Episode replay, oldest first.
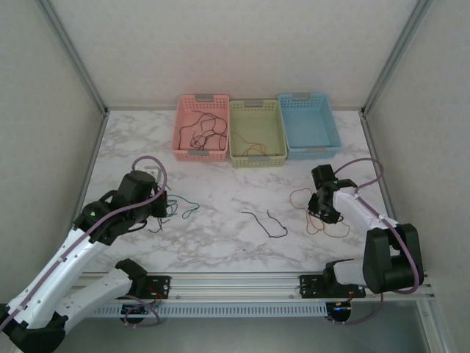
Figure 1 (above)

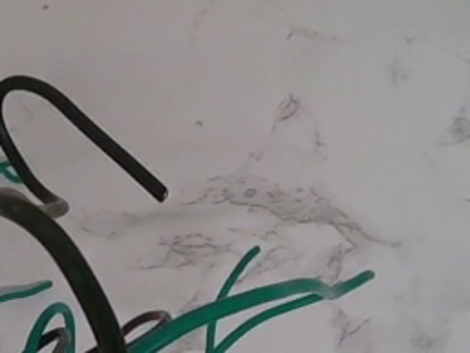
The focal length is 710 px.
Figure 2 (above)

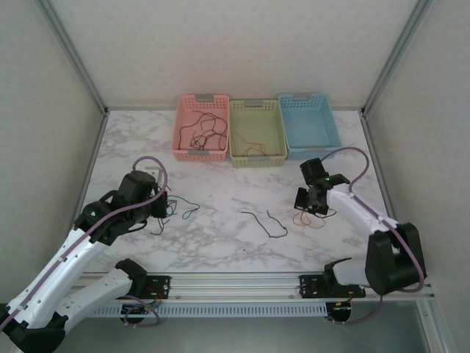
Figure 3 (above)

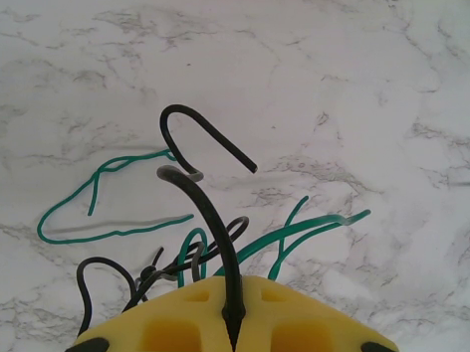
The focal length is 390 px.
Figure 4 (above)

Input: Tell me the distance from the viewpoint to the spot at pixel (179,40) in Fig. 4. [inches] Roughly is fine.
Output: Approximately 13 in
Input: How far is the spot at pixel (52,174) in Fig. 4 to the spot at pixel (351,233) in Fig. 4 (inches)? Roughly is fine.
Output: Approximately 9 in
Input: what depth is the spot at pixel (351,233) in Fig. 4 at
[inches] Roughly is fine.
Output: Approximately 12 in
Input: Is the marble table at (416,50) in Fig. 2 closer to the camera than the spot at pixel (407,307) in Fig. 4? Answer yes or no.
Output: No
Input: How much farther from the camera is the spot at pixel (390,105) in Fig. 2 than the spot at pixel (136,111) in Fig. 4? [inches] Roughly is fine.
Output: 2 in
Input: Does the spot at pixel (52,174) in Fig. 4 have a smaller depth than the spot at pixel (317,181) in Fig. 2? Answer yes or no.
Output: Yes
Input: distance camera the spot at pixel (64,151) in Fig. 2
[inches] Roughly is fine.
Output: Approximately 12 in
